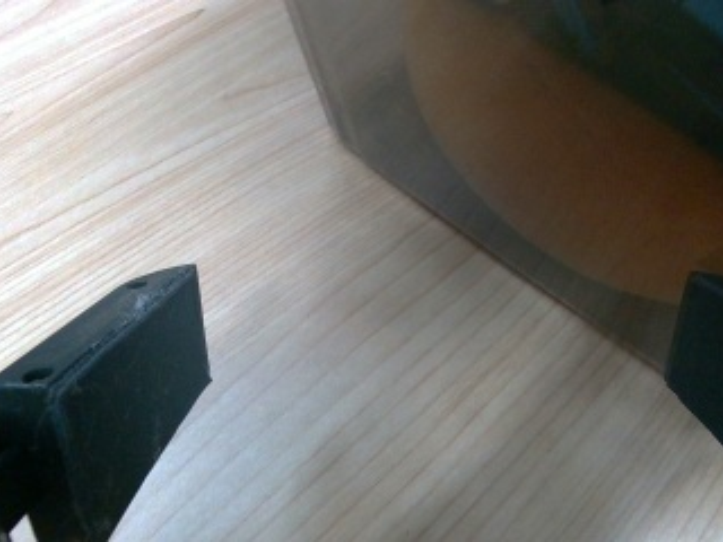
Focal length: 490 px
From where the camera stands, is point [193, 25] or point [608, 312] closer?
Point [608, 312] is nearer.

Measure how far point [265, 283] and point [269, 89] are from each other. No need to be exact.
Estimated: 3 inches.

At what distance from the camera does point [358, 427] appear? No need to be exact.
Point [358, 427] sits about 5 inches away.

